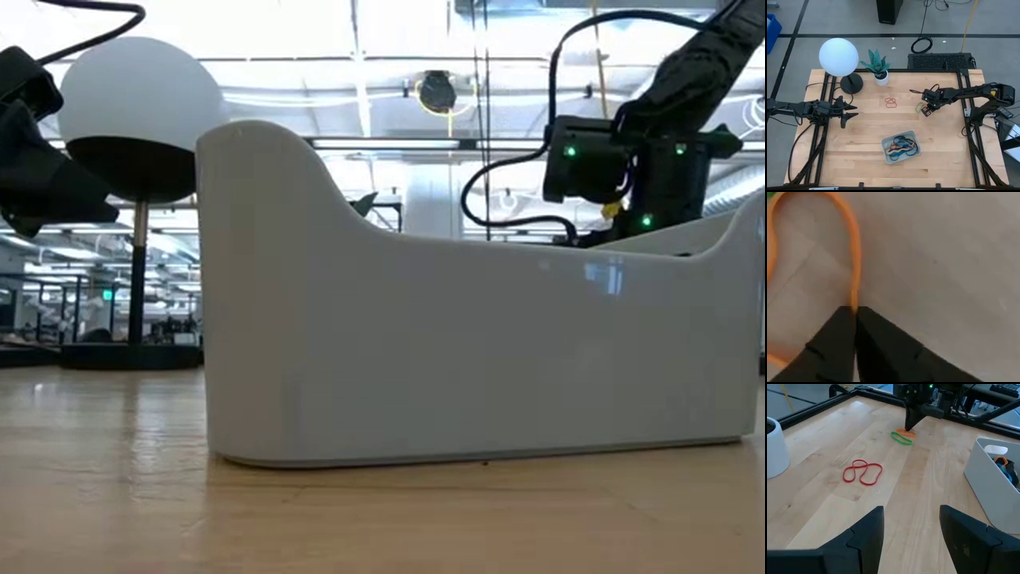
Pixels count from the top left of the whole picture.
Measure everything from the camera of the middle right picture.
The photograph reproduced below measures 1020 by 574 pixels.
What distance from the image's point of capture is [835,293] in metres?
0.097

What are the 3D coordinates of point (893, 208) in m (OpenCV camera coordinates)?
(0.000, -0.023, 0.094)

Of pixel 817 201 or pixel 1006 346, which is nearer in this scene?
pixel 817 201

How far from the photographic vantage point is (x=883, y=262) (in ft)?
0.321

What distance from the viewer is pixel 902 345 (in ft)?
0.260

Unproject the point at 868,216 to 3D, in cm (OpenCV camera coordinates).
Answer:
(-0.7, -2.0, 9.3)

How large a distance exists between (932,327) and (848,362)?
0.043 m

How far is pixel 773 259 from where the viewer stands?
3.58 inches

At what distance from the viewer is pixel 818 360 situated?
0.221 ft

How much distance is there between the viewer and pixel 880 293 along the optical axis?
100mm

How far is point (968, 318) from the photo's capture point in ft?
0.351

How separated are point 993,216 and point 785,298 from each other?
6.5 centimetres

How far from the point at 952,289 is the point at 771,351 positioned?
0.194 ft

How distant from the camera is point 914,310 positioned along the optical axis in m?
0.103

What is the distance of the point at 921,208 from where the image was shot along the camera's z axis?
96 millimetres

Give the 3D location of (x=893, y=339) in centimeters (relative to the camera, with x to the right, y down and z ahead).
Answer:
(0.0, 1.3, 8.2)

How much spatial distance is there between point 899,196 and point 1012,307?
0.048 metres

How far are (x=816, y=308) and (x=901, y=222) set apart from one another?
0.036m

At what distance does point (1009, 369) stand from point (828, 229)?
0.072 metres
